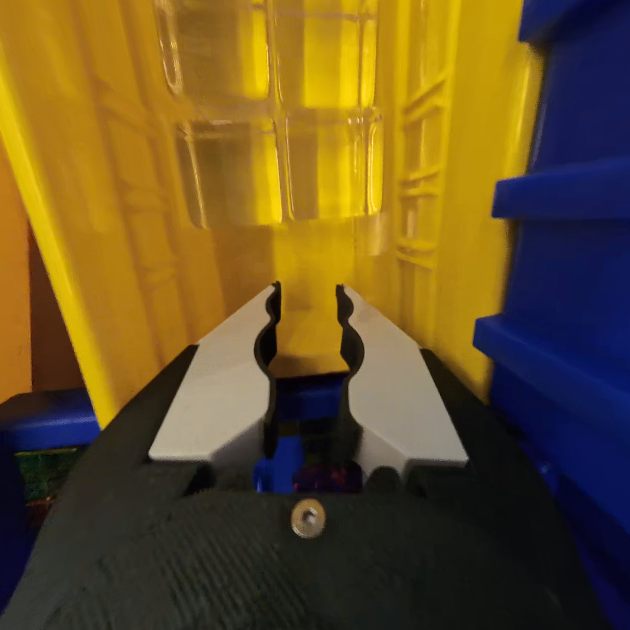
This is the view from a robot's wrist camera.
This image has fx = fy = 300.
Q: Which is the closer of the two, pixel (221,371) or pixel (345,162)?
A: That would be pixel (221,371).
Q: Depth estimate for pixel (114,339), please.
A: About 73 millimetres from the camera.
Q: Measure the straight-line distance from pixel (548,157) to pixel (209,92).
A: 127 millimetres
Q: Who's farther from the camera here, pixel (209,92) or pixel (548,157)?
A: Farther: pixel (209,92)
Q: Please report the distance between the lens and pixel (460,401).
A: Close to 77 millimetres.
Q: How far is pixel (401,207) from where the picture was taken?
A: 114 millimetres or so.
